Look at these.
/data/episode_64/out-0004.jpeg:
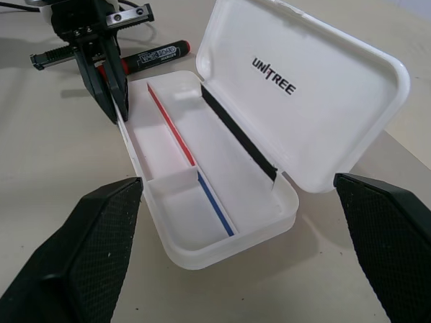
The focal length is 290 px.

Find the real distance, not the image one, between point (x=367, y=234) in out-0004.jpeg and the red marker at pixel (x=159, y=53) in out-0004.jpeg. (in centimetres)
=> Around 31.3 cm.
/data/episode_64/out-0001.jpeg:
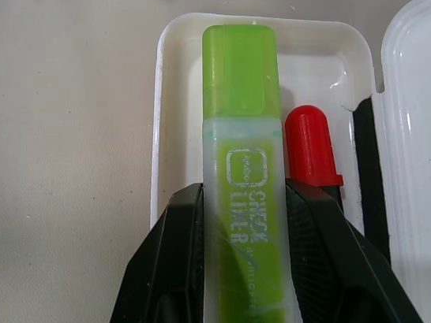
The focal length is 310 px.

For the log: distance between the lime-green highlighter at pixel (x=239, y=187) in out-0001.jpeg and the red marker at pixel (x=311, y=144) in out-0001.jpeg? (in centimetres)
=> About 4.3 cm.
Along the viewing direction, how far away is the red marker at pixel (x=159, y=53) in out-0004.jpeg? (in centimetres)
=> Its depth is about 33.4 cm.
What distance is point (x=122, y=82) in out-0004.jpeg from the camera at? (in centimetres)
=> Somewhere near 25.2 cm.
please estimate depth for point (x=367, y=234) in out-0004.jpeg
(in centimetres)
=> The camera is 8.1 cm from point (x=367, y=234) in out-0004.jpeg.
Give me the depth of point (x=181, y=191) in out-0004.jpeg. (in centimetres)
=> Its depth is about 21.2 cm.
